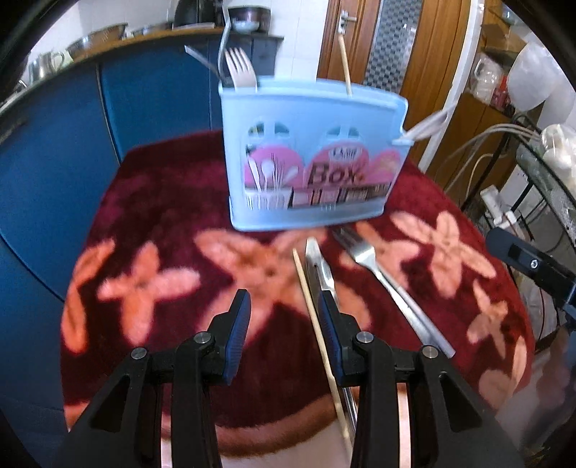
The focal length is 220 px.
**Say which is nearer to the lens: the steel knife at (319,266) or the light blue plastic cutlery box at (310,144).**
The nearer one is the light blue plastic cutlery box.

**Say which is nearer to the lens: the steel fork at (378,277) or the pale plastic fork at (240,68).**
The nearer one is the pale plastic fork.

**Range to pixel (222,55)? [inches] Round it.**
Roughly 5in.

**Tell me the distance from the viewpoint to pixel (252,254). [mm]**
I'd estimate 204mm.

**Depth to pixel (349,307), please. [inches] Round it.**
Maybe 7in.

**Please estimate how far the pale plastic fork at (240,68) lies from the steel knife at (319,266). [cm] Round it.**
Somewhere around 18cm.

